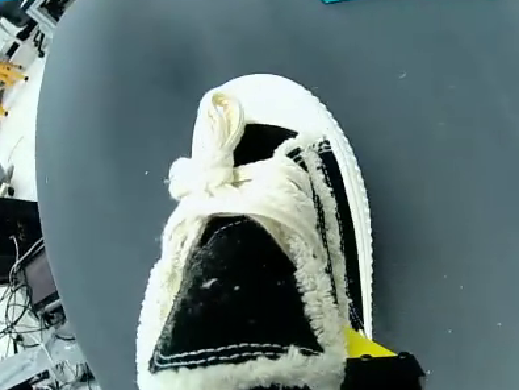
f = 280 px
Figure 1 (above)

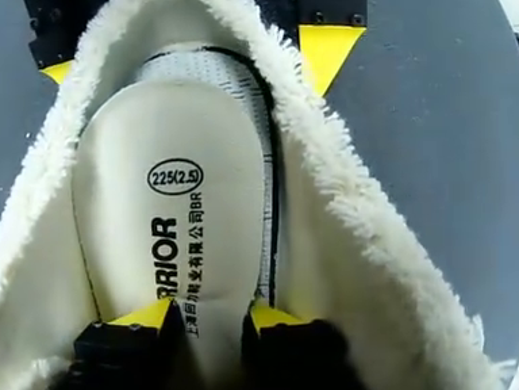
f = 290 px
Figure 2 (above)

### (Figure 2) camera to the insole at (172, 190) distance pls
3.3 inches

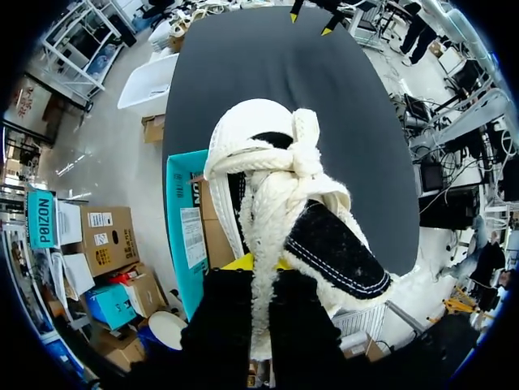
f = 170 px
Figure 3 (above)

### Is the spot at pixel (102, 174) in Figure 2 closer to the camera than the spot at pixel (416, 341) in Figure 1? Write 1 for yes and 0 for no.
1

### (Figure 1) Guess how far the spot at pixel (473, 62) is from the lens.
6.8 inches

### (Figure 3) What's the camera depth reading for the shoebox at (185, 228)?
10.9 inches

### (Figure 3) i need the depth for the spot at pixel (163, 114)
33.8 inches

